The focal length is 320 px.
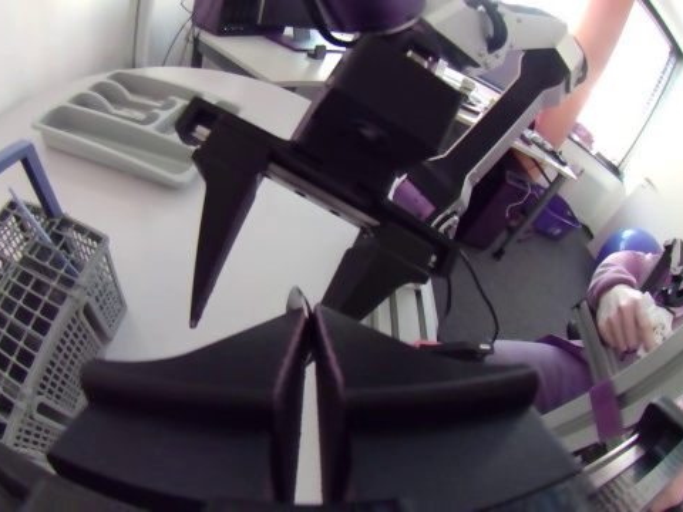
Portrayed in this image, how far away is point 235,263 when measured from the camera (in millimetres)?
398

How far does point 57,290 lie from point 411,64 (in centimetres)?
27.2

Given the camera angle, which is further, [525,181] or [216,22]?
[525,181]

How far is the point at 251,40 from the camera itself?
3.510ft

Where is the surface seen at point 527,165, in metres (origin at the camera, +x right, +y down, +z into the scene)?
(1.089, -0.495, 1.597)

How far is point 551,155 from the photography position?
4.809ft

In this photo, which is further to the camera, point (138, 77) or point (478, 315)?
point (478, 315)

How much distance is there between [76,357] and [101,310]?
5.5 cm

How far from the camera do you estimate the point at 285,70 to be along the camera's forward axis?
922 mm

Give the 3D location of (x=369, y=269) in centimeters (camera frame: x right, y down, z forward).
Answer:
(1.3, 0.6, 15.3)

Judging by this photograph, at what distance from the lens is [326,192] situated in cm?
14.9

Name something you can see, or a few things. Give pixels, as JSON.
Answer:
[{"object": "grey drawer tray", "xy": [125, 120]}]

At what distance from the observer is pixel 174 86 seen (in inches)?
21.92

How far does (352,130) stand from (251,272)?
1.027ft

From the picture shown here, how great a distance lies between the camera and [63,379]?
17.7 cm

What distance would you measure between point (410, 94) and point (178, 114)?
584 millimetres

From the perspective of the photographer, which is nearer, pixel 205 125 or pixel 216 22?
pixel 205 125

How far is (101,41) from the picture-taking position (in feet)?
2.23
